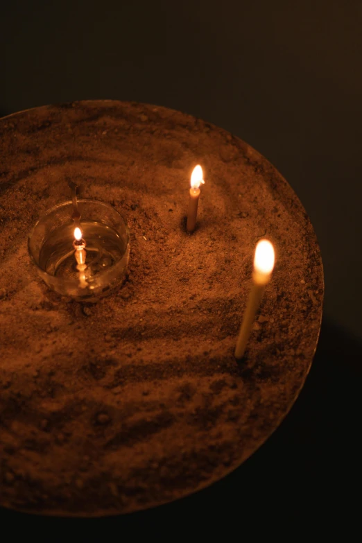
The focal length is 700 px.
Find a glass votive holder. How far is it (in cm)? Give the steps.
Location: (97, 249)
Endpoints: (28, 243), (128, 255)
Size in pixels = √((128 − 28)² + (255 − 243)²) = 101 px
Physical size ≈ 8.0 cm
Distance = focal length × physical size ÷ size in pixels = 700 × 8.0 ÷ 101 = 55.4 cm
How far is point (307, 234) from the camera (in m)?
0.57
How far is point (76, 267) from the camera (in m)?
0.55
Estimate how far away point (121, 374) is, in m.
0.50
